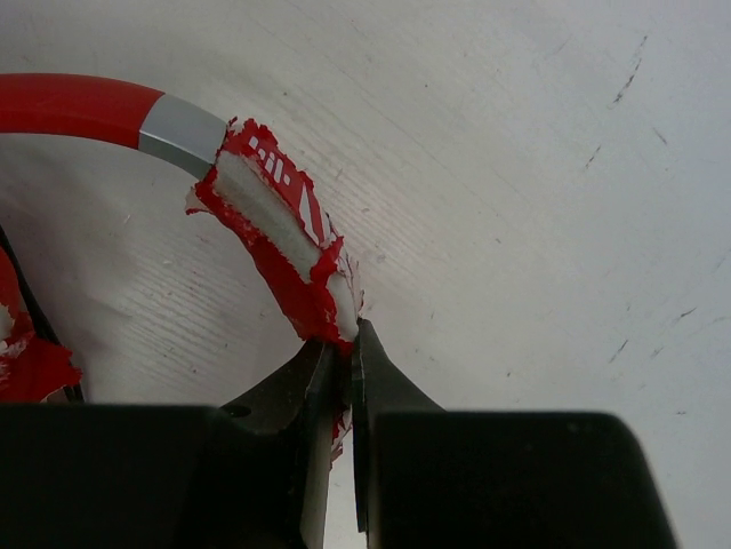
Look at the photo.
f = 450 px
Q: Can you tell how far the point at column 521, row 329 is from the camera? (in centimetres) Roughly is fine.
A: 22 cm from the camera.
Q: Depth reading at the point at column 348, row 307? (in centimetres) Roughly is fine.
A: Its depth is about 12 cm.
Q: Along the viewing direction, how far away is the point at column 383, row 73? (in centimetres) Roughly is fine.
A: Its depth is about 18 cm.
Q: Checking: how far is the point at column 633, row 72 from my camera right now? (in centimetres) Roughly is fine.
A: I'd estimate 20 cm.
Q: Pick the nearer of the point at column 545, row 283 and the point at column 256, row 78.
A: The point at column 256, row 78, I think.
Q: Is the point at column 189, row 328 out past 9 cm from the camera? Reply YES or NO.
A: YES.
